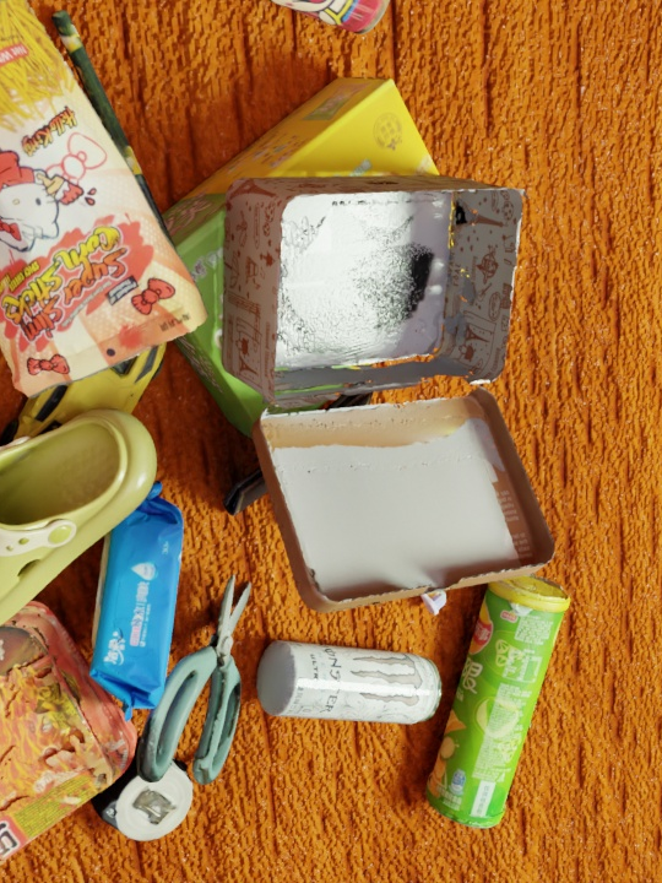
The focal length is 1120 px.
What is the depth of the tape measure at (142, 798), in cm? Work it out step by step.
Edges: (117, 829), (185, 770)
Real size across the line of sight ≈ 6.8 cm
Size in the image = √((185 − 117)² + (829 − 770)²) = 90 px
Distance = focal length × real size ÷ size in the image = 1120 × 6.8 ÷ 90 = 84.6 cm
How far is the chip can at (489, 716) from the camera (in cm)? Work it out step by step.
Edges: (536, 577), (459, 822)
Real size across the line of sight ≈ 22.3 cm
Size in the image = √((536 − 459)² + (822 − 577)²) = 257 px
Distance = focal length × real size ÷ size in the image = 1120 × 22.3 ÷ 257 = 97.2 cm
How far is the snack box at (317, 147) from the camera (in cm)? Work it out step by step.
Edges: (393, 80), (190, 363)
Real size across the line of sight ≈ 23.7 cm
Size in the image = √((393 − 190)² + (363 − 80)²) = 348 px
Distance = focal length × real size ÷ size in the image = 1120 × 23.7 ÷ 348 = 76.3 cm
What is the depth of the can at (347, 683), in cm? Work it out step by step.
Edges: (257, 676), (441, 693)
Real size across the line of sight ≈ 14.8 cm
Size in the image = √((441 − 257)² + (693 − 676)²) = 185 px
Distance = focal length × real size ÷ size in the image = 1120 × 14.8 ÷ 185 = 89.6 cm
